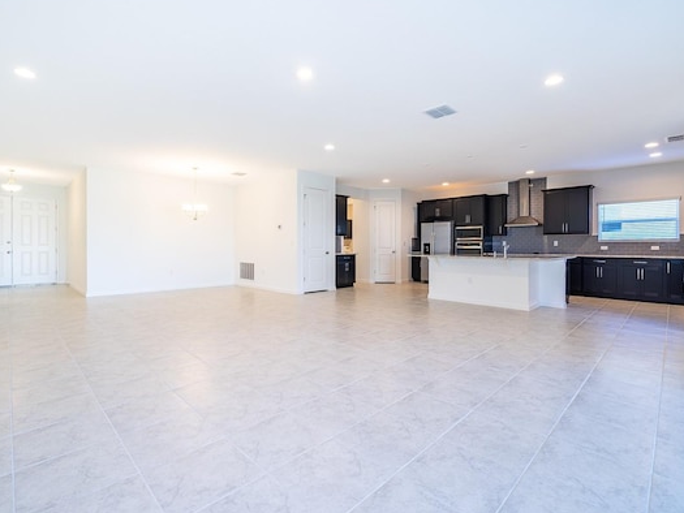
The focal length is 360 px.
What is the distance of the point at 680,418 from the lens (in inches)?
93.6

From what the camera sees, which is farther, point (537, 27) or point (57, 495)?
point (537, 27)

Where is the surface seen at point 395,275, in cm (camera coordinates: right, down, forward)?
(160, 57, 1071)

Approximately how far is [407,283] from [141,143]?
7.62m

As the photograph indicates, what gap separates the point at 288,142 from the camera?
224 inches

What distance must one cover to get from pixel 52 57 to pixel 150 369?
9.41 ft

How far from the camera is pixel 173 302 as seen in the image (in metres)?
6.89

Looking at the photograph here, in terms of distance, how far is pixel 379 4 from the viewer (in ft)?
7.91

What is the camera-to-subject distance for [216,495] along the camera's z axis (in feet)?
5.36

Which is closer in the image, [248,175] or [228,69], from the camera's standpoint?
[228,69]

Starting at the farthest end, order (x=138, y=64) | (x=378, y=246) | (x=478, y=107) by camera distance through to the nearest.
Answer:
(x=378, y=246) > (x=478, y=107) > (x=138, y=64)

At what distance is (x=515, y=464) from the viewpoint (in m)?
1.87

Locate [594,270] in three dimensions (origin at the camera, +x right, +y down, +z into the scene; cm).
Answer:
(555, 30, 783)

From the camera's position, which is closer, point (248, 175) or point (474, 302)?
point (474, 302)

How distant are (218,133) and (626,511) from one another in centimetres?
556

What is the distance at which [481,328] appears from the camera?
482 centimetres

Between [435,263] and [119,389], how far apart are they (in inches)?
240

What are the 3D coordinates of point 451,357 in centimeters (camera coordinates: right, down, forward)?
(110, 101, 359)

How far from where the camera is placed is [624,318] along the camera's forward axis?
5.57 meters

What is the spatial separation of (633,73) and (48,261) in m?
13.0

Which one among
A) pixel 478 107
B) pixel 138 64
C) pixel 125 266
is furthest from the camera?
pixel 125 266

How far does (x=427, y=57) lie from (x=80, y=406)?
3.85 metres

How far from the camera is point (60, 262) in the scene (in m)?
10.2
